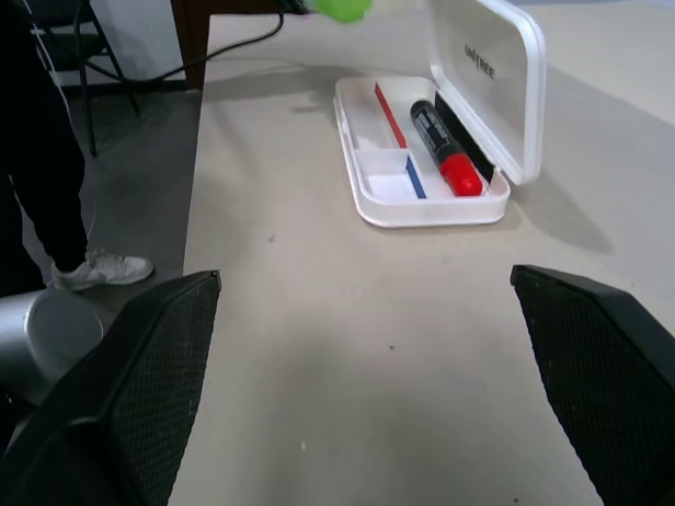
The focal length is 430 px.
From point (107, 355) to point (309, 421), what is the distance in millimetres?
102

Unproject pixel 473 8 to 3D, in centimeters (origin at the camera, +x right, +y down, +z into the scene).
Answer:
(7.6, -13.7, 24.0)

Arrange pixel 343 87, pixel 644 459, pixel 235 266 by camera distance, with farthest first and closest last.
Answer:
pixel 343 87
pixel 235 266
pixel 644 459

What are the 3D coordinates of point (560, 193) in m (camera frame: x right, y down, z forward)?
(0.137, -0.037, 0.264)

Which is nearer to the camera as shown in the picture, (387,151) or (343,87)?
(387,151)

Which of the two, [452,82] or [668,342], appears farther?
[452,82]

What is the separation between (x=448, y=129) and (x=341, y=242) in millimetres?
144

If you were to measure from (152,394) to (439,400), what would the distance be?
11.3 centimetres

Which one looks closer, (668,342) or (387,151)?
(668,342)

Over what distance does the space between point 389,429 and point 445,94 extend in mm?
276

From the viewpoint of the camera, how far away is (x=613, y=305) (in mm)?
71

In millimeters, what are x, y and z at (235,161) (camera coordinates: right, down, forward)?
(-72, -65, 303)

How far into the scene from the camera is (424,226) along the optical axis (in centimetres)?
23.8

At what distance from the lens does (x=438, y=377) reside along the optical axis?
0.160 metres

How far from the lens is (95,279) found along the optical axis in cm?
118.3

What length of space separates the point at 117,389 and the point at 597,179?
0.303 meters

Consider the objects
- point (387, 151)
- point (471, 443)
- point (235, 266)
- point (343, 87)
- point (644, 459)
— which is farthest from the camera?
point (343, 87)

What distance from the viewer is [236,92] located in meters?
0.407

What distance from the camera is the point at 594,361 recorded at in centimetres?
7.1

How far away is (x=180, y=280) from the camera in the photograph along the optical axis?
8.7 centimetres

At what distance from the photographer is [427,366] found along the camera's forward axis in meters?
0.165

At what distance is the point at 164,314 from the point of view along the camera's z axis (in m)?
0.070

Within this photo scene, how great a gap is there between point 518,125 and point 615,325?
0.611 ft
